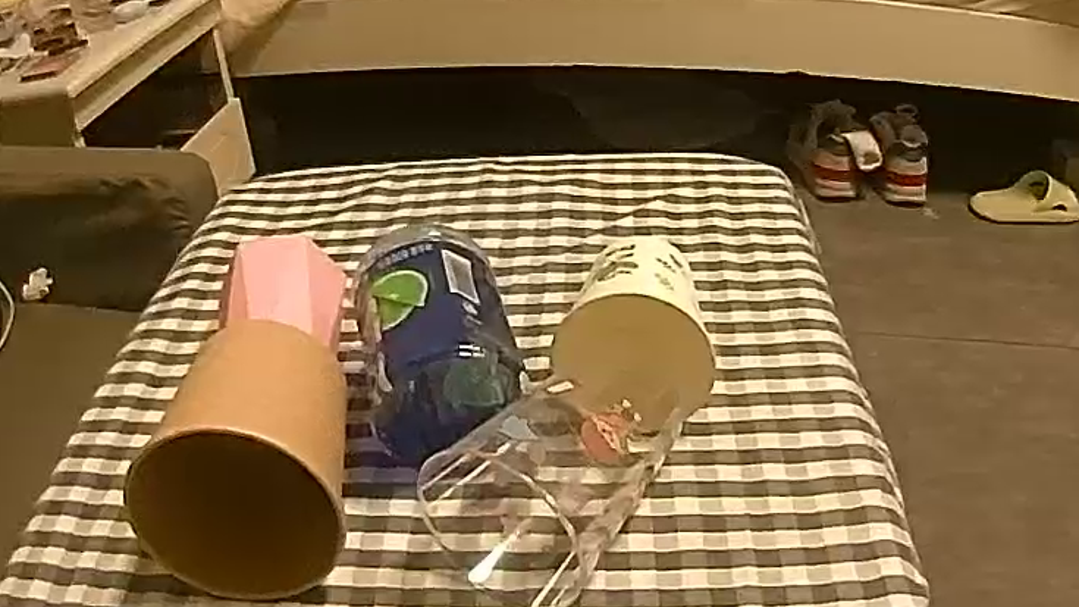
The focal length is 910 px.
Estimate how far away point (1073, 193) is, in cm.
147.8
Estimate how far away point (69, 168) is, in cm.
85.3
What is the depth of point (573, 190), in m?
0.587
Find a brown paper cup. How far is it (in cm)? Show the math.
Position in the image: (237, 487)
Edge pixels: (231, 597), (238, 322)
Span in the image = √((238 - 231)² + (597 - 322)²) = 275 px
Physical span ≈ 11.4 cm
Distance = focal length · physical span / span in the image = 910 · 11.4 / 275 = 37.7 cm
